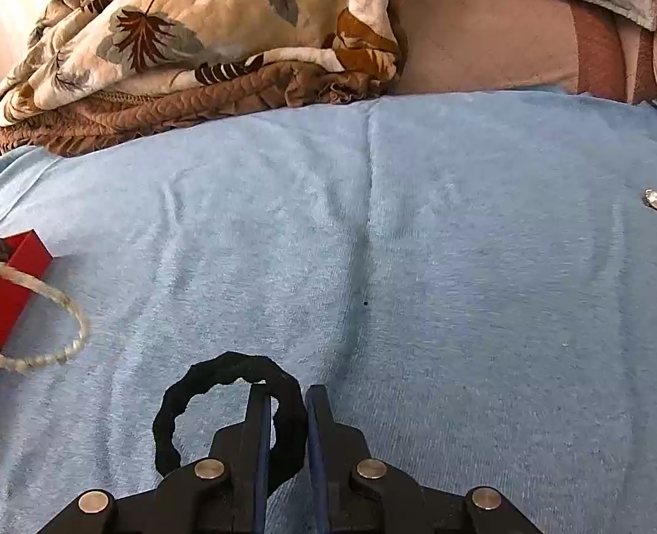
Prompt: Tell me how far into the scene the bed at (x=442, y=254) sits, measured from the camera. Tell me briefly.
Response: 212 millimeters, roughly.

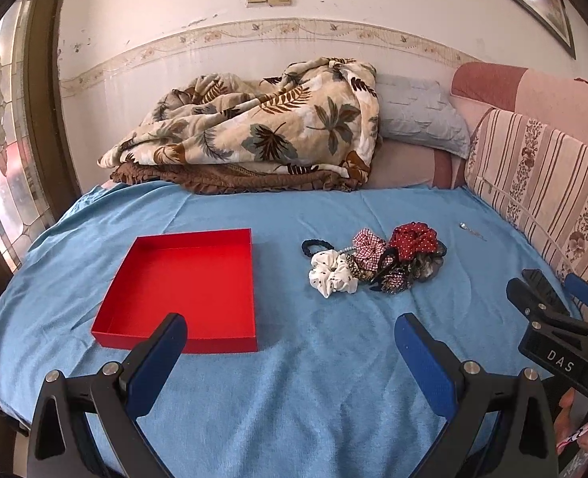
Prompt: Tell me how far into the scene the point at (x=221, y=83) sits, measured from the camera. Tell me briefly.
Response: 727 millimeters, roughly.

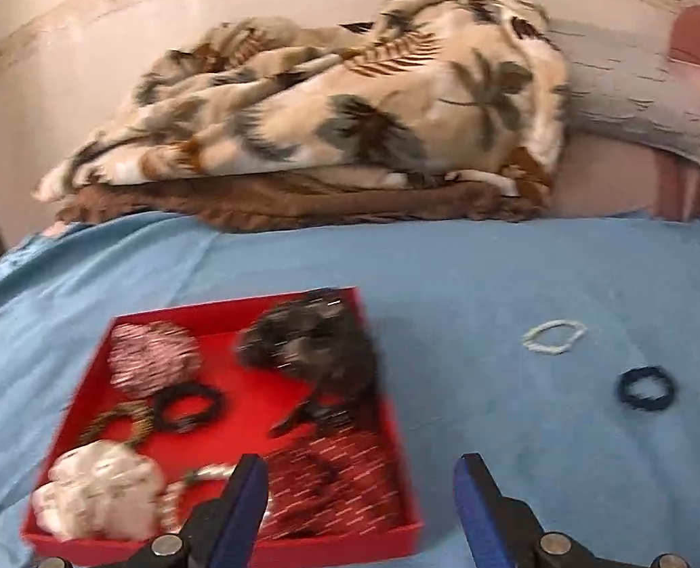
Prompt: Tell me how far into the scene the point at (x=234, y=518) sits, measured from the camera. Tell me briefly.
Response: 78 millimeters, roughly.

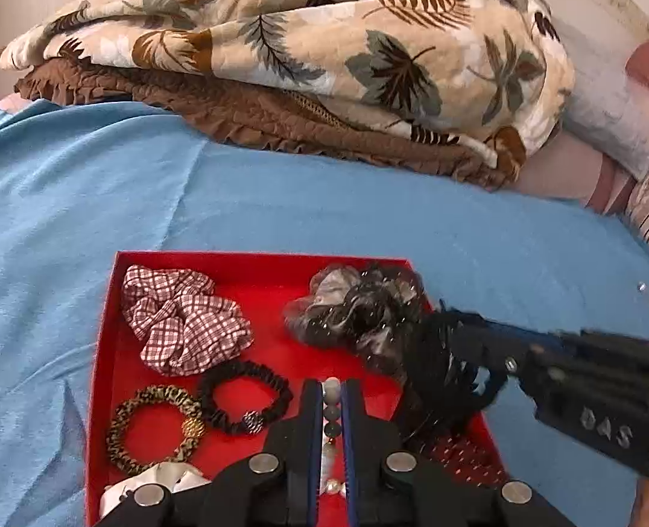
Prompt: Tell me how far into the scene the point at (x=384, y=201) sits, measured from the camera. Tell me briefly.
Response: 449 millimeters, roughly.

